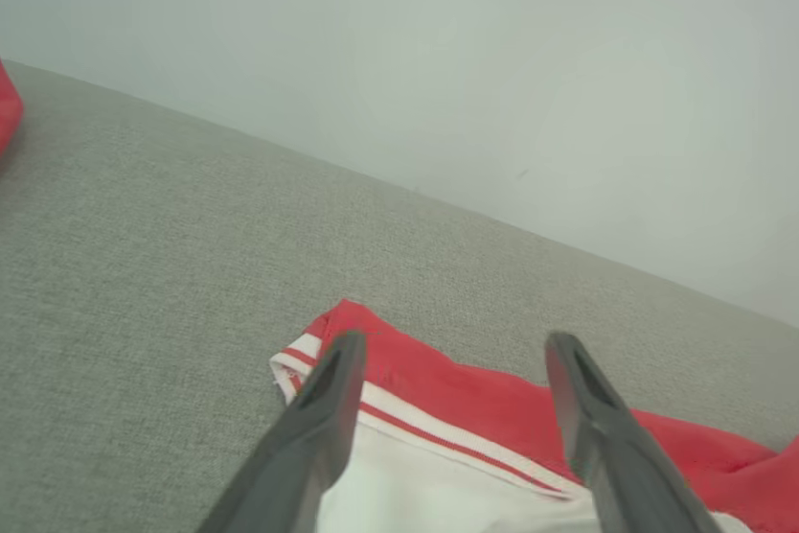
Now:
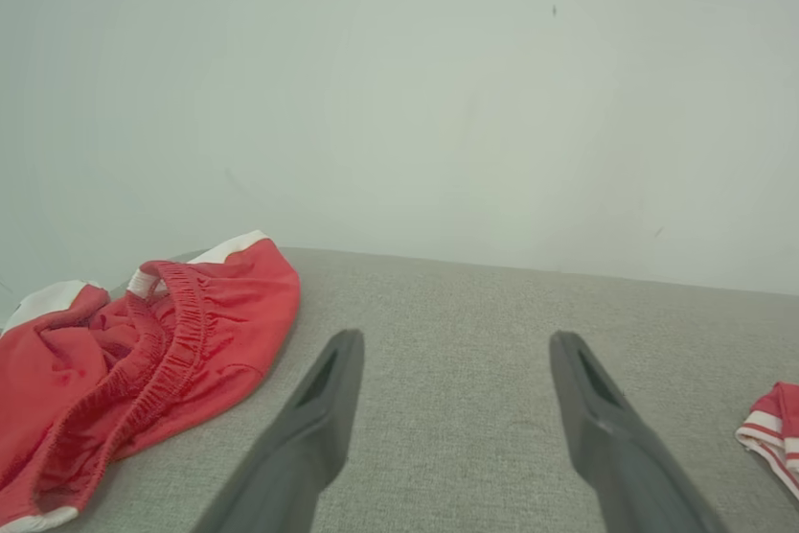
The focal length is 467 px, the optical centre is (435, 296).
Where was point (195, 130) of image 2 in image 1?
out of view
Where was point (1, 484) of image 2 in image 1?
out of view
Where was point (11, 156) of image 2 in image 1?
out of view
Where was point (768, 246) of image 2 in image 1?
[614, 214]
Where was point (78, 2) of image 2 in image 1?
out of view
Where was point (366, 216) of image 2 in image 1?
[184, 63]
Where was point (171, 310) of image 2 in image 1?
out of view
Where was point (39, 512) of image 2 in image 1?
out of view
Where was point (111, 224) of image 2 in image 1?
out of view
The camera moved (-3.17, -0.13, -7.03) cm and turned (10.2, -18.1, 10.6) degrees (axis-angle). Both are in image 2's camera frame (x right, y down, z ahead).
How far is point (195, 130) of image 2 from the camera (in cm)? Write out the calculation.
Same point in image 1: out of view, so can't triangulate
Depth by eye ≈ 61.0 cm
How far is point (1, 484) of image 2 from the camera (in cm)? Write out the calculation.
Same point in image 1: out of view, so can't triangulate
Depth by eye ≈ 19.4 cm
